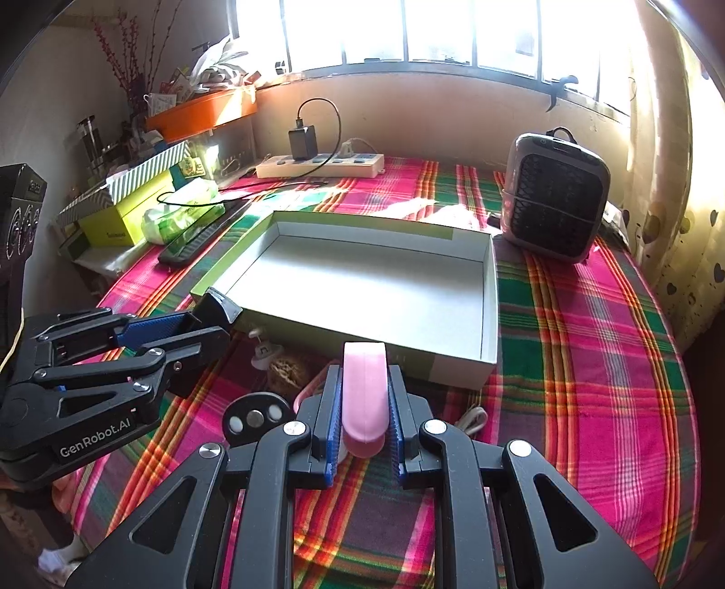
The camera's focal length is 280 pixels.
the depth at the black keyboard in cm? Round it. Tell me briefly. Estimated at 32 centimetres.
